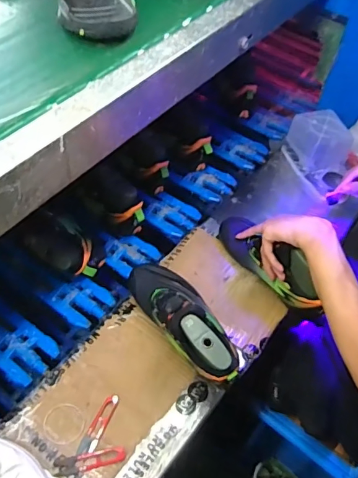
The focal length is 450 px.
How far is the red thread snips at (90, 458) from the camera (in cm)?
66.1
